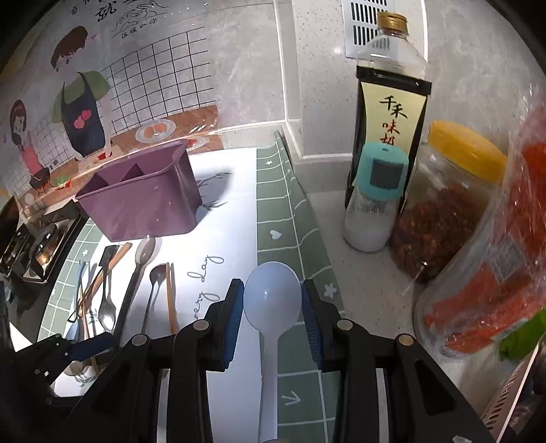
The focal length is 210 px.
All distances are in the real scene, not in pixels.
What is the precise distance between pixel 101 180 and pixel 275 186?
310 millimetres

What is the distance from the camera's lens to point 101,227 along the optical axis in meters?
0.257

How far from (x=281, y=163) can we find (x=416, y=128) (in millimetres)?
251

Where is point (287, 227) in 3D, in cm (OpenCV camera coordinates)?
(2.0, -0.6, 27.2)

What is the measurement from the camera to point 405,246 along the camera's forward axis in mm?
199

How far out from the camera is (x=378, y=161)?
0.159m

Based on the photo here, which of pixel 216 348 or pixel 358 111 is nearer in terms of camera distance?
pixel 216 348

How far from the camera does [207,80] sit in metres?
0.347

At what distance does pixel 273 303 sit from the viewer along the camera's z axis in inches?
4.60

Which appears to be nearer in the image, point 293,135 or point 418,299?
point 418,299

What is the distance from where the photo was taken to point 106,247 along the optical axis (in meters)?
0.276

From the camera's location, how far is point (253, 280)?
0.122m

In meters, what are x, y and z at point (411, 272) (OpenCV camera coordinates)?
(0.156, 0.046, 0.196)

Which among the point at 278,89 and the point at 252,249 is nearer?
the point at 252,249

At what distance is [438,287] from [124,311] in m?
0.331

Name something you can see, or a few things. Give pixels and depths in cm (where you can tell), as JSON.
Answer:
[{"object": "teal-capped shaker", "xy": [375, 204], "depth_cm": 18.9}, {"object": "light blue plastic spoon", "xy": [273, 289], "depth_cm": 11.9}, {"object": "dark sauce bottle", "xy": [389, 112], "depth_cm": 16.5}, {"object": "stove", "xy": [37, 245]}]

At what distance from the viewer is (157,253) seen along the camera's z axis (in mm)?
261

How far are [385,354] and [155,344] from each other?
0.302 feet
